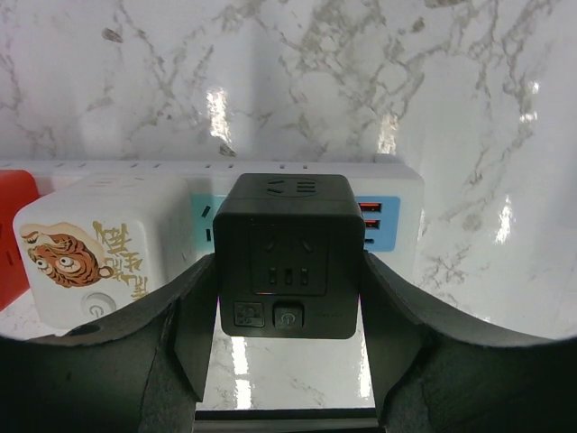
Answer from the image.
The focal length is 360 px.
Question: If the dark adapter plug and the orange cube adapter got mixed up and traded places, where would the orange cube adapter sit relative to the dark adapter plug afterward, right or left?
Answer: right

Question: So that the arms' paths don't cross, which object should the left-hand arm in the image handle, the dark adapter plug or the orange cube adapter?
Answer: the orange cube adapter

